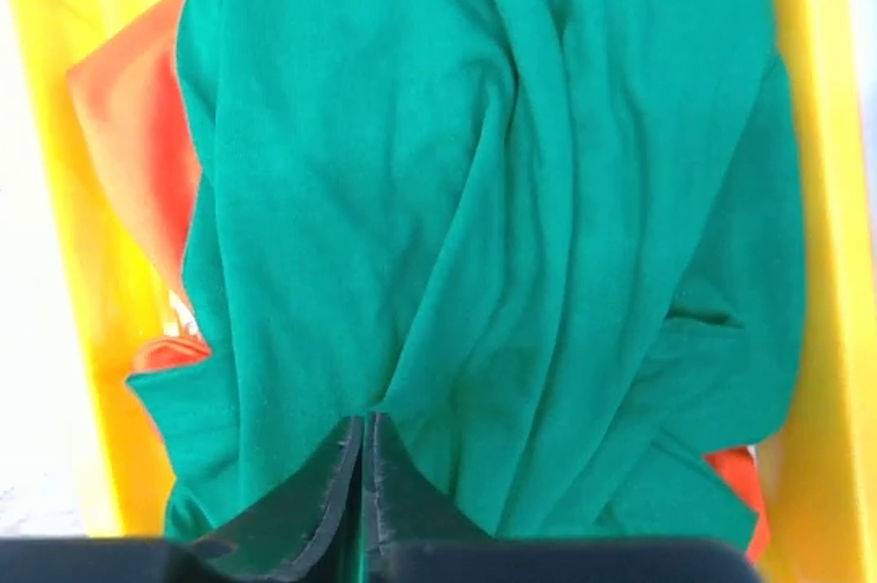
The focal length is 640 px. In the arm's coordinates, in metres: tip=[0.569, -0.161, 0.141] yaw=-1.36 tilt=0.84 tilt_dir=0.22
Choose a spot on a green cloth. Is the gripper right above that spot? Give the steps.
Green cloth: at (498, 216)
Spot straight below the gripper: (369, 415)
Gap right in the picture ≈ 0.035 m
Gap up in the picture ≈ 0.053 m
Picture right, in the arm's axes = (cos(yaw), sin(yaw)) = (cos(-1.36), sin(-1.36)) = (0.209, -0.978)
Picture up, in the arm's axes = (-sin(yaw), cos(yaw)) = (0.978, 0.209)
Move = gap right · picture right + gap up · picture up = 0.035 · (0.209, -0.978) + 0.053 · (0.978, 0.209) = (0.059, -0.023) m
Target = tip + move = (0.569, -0.161) + (0.059, -0.023) = (0.628, -0.184) m
Distance to move = √(0.059² + (-0.023)²) = 0.063 m
Lined up (within 0.02 m)? 0.063 ≥ 0.02, so no
